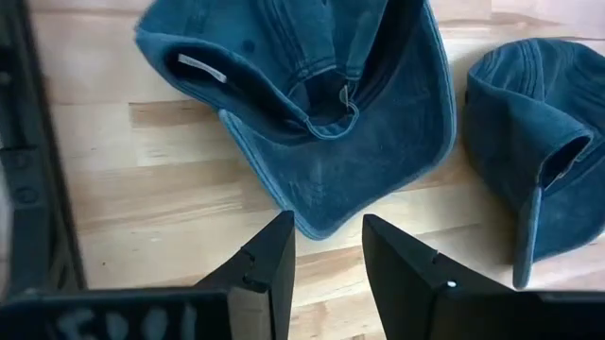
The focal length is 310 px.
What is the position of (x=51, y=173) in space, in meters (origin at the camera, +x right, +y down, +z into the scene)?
(-0.160, 0.000, 0.191)

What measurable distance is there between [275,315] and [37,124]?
0.203 meters

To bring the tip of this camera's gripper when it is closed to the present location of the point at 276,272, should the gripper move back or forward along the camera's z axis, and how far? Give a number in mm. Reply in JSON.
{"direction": "back", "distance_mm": 45}

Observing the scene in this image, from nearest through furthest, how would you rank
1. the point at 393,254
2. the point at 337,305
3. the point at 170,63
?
the point at 393,254 → the point at 170,63 → the point at 337,305

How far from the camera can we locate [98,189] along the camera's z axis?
0.214 metres

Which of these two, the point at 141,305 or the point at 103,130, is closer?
the point at 141,305

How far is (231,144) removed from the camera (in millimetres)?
234

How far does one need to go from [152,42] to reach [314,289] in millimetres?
228

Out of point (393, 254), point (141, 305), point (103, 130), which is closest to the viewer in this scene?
point (141, 305)

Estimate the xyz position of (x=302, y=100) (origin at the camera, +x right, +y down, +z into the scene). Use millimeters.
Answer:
(-2, -52, 219)

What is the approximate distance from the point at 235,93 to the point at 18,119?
0.417ft

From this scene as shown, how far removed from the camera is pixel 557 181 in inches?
12.07

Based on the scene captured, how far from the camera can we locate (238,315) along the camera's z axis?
0.129 feet

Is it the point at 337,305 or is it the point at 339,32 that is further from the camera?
the point at 337,305

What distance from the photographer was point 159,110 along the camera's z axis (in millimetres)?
216

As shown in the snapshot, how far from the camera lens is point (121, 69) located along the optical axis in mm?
205

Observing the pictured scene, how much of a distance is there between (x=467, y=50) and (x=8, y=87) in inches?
13.29

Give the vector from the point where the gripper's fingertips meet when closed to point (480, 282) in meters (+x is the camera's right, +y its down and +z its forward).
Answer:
(0.026, 0.003, -0.048)

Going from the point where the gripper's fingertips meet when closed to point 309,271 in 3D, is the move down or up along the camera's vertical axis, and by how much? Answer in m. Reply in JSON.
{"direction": "down", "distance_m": 0.068}

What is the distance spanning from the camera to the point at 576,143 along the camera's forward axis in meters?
0.210

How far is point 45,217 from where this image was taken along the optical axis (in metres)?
0.187

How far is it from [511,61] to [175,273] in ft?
1.079

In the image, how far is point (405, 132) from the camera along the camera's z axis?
0.234m

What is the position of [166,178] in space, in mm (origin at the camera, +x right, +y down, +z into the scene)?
(-102, 4, 225)

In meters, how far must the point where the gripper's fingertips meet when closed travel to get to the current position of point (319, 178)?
0.125

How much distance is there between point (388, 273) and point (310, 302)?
0.707ft
